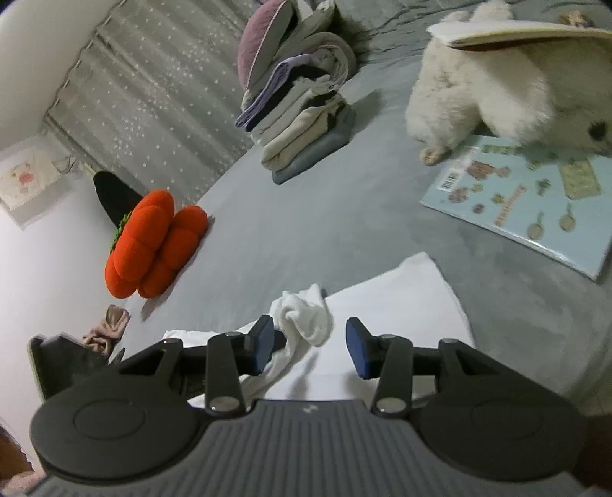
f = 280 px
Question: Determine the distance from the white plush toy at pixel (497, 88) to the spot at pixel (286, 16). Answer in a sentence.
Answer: I get 967 mm.

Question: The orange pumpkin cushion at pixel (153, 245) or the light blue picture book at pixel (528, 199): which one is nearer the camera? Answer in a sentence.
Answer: The light blue picture book is nearer.

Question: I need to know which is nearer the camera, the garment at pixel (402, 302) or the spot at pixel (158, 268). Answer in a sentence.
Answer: I'd say the garment at pixel (402, 302).

